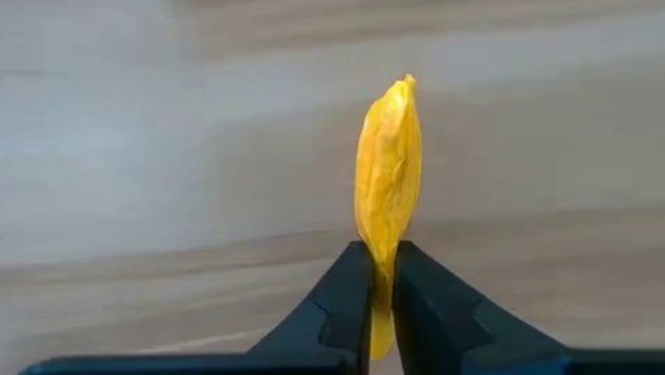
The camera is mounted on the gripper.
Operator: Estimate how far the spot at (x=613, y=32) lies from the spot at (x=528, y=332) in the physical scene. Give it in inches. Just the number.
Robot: 3.6
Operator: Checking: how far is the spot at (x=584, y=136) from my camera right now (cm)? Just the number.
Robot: 12.1
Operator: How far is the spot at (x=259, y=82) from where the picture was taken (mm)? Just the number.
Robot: 126
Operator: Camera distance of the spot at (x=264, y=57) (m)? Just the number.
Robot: 0.125
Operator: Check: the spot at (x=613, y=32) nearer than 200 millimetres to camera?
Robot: yep
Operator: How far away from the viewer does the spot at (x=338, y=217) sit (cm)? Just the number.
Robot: 13.2
